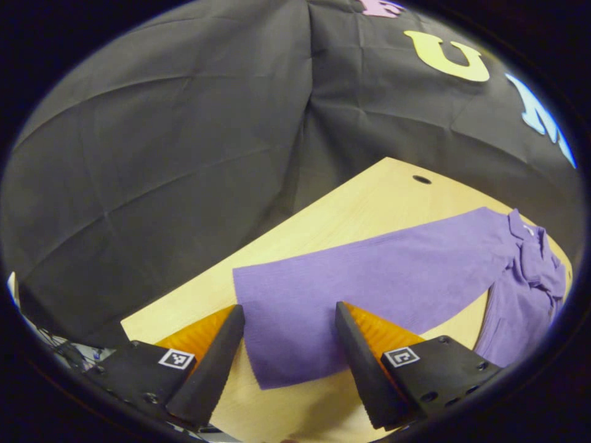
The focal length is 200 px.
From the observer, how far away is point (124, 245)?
50.2 cm

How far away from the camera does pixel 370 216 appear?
29.0cm

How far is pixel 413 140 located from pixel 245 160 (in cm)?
70.2

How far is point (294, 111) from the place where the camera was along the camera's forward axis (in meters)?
0.836

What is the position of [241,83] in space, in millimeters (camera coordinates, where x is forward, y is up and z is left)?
(577, 627, 209)

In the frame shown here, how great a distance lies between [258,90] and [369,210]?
2.459 ft

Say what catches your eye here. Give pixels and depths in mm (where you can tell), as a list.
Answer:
- collar (530, 246)
- light wooden table (364, 203): 326 mm

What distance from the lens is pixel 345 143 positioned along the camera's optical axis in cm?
85.8

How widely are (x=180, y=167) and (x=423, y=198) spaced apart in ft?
2.407

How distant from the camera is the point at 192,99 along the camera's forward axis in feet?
1.602

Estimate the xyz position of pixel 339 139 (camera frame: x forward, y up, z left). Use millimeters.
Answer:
(868, 451, -216)

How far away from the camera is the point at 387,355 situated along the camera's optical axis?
0.220ft

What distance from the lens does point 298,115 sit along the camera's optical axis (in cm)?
86.7

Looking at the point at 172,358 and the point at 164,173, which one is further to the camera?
the point at 164,173

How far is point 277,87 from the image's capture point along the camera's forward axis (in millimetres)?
698

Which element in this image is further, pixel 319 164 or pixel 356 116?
pixel 319 164

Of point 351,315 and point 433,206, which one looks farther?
point 433,206

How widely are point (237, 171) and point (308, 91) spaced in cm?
63.3
